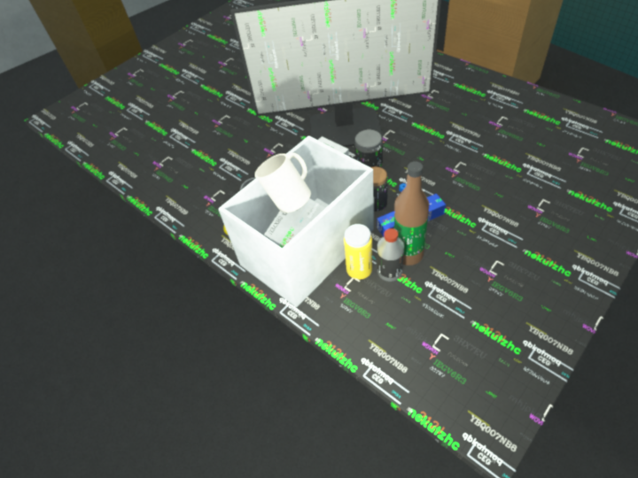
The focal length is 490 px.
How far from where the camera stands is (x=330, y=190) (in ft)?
4.234

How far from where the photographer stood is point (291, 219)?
115.0 centimetres

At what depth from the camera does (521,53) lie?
2.465 m

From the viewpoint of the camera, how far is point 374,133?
137.0cm

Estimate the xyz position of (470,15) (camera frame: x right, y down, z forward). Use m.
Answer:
(0.772, -1.143, 2.458)

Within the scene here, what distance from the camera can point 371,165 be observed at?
1389mm

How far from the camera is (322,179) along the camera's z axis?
1.280m

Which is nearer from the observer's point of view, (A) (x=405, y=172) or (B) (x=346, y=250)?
(B) (x=346, y=250)

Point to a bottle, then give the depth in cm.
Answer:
[390, 256], 109.9 cm

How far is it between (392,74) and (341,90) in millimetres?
155

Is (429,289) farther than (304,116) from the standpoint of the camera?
No

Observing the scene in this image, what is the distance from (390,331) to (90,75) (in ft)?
7.040

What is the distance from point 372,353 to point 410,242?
26.9 cm

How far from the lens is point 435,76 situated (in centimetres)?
166.6

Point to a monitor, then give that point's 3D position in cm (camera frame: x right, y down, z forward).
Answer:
(340, 55), at (6.0, -50.7, 133.1)

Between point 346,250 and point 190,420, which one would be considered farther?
point 190,420

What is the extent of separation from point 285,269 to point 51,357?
1569 millimetres

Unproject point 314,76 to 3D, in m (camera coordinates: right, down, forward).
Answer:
(-0.014, -0.463, 1.376)

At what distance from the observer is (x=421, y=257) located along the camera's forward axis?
1198 millimetres

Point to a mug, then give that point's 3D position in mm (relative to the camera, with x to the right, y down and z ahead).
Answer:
(283, 181), at (-77, -126, 1069)
